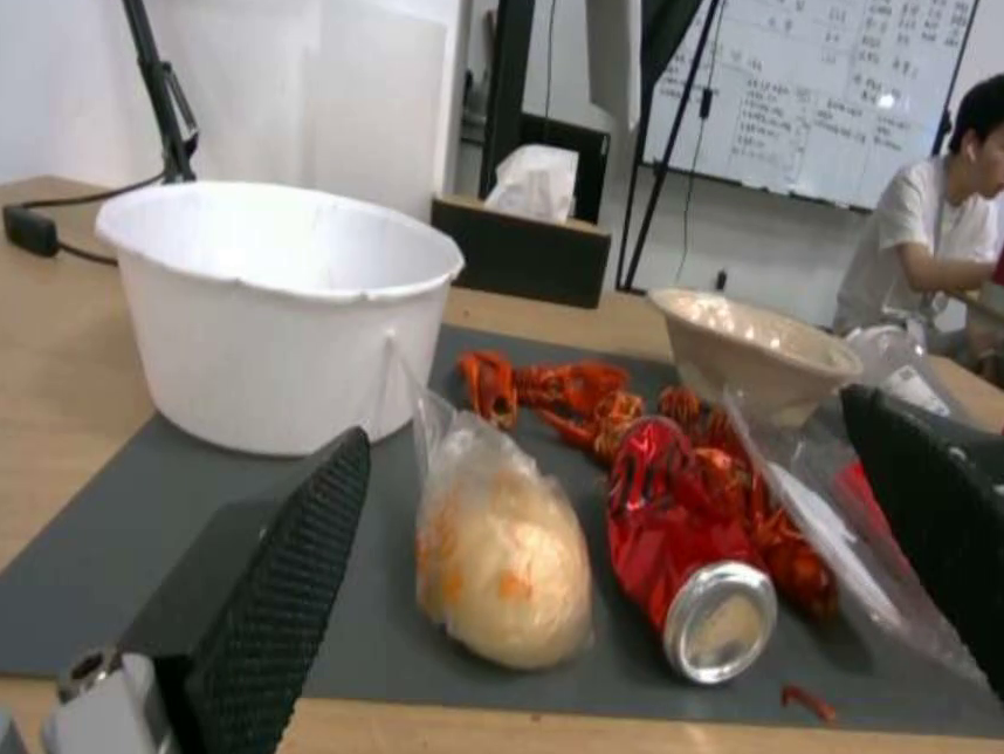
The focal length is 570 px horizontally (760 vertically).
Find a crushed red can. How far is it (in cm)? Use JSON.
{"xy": [682, 560], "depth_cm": 28.6}
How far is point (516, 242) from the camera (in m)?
0.699
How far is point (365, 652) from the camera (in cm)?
25.8
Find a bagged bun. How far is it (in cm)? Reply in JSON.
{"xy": [503, 549], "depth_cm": 25.8}
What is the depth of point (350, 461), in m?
0.111
